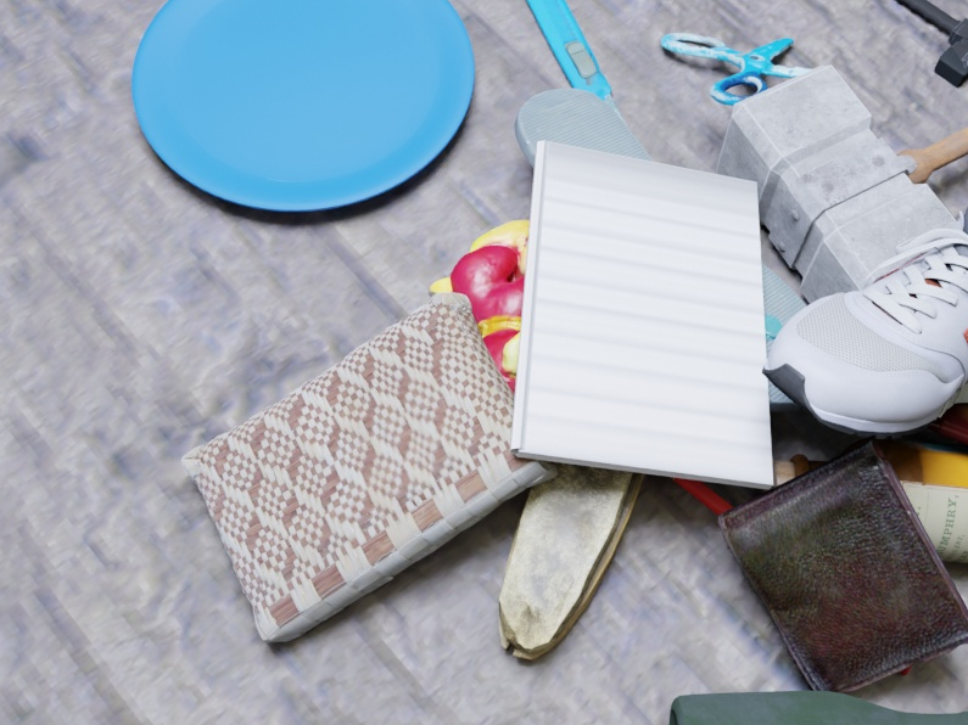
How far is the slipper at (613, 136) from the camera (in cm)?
70.1
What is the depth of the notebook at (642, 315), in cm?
64.4
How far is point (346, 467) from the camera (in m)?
0.597
